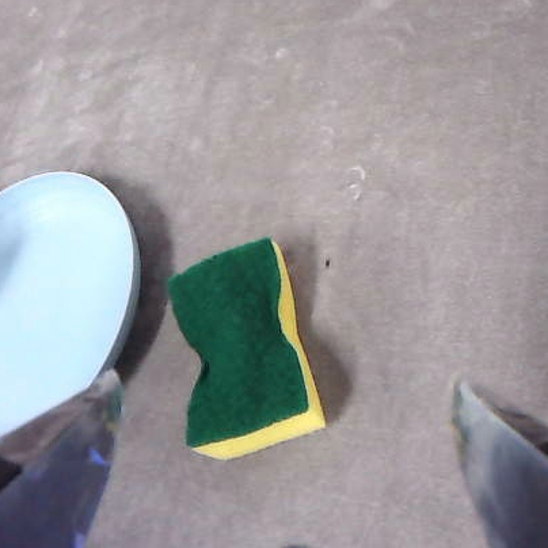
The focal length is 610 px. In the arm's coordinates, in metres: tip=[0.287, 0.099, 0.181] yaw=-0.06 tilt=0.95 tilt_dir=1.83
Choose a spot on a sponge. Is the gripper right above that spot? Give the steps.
Sponge: pixel (254, 402)
Where the gripper would land: (439, 508)
Offset right in the image ≈ -0.075 m
Offset up in the image ≈ 0.046 m
Image right, in the arm's axes = (cos(yaw), sin(yaw)) = (cos(-0.06), sin(-0.06)) = (0.998, -0.060)
Image up, in the arm's axes = (-sin(yaw), cos(yaw)) = (0.060, 0.998)
Move = offset right × image right + offset up × image up = -0.075 × (0.998, -0.060) + 0.046 × (0.060, 0.998) = (-0.072, 0.050) m
Target = tip + move = (0.287, 0.099) + (-0.072, 0.050) = (0.215, 0.149) m
Distance to move = √((-0.072)² + 0.050²) = 0.088 m
Lined up (within 0.02 m)? 0.088 ≥ 0.02, so no
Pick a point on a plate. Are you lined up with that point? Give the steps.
Plate: pixel (22, 314)
Where the gripper would land: (439, 508)
Offset right in the image ≈ -0.275 m
Offset up in the image ≈ 0.143 m
Image right, in the arm's axes = (cos(yaw), sin(yaw)) = (cos(-0.06), sin(-0.06)) = (0.998, -0.060)
Image up, in the arm's axes = (-sin(yaw), cos(yaw)) = (0.060, 0.998)
Move = offset right × image right + offset up × image up = -0.275 × (0.998, -0.060) + 0.143 × (0.060, 0.998) = (-0.266, 0.159) m
Target = tip + move = (0.287, 0.099) + (-0.266, 0.159) = (0.021, 0.258) m
Distance to move = √((-0.266)² + 0.159²) = 0.310 m
Lined up (within 0.02 m)? 0.310 ≥ 0.02, so no
